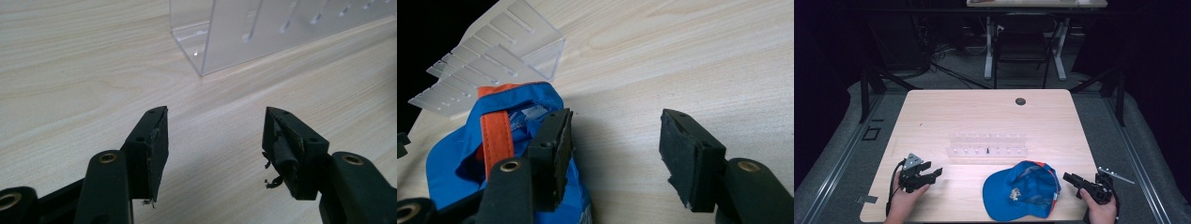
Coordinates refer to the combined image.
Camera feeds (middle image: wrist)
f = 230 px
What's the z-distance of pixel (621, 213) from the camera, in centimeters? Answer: Looks like 13.9 cm.
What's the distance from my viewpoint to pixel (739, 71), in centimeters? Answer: I'd say 13.3 cm.
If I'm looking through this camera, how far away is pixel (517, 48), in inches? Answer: Its depth is about 12.5 in.
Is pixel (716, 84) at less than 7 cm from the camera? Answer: no
